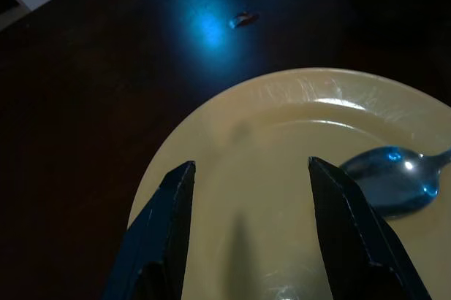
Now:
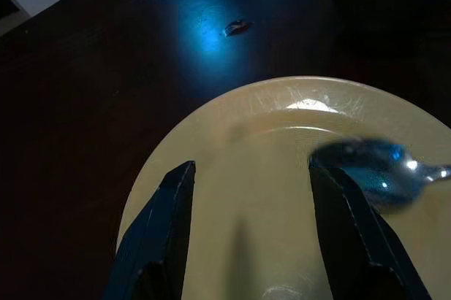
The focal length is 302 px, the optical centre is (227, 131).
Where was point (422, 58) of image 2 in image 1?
[438, 48]
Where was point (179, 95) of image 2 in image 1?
[184, 90]
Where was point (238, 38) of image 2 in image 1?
[244, 30]
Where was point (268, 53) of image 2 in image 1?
[276, 45]
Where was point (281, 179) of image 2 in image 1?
[292, 176]
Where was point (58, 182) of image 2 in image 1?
[62, 179]
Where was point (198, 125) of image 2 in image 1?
[205, 120]
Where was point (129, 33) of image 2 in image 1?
[131, 26]
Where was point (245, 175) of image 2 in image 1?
[254, 171]
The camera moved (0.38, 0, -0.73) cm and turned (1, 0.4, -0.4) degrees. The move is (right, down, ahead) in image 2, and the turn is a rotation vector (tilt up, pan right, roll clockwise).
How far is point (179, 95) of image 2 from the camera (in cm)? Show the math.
Match in image 1: (184, 90)
Lens distortion: small
Without the rotation = (184, 90) rotated by (-1, -0.4, 0.4) degrees = (182, 95)
Parallax in x = 182 - 179 = 3 px, too small to triangulate
Depth ~ 24.9 cm
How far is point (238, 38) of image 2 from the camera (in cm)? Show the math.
Match in image 1: (244, 30)
Lens distortion: small
Without the rotation = (244, 30) rotated by (-1, -0.4, 0.4) degrees = (242, 36)
Parallax in x = 242 - 238 = 4 px, too small to triangulate
Depth ~ 27.9 cm
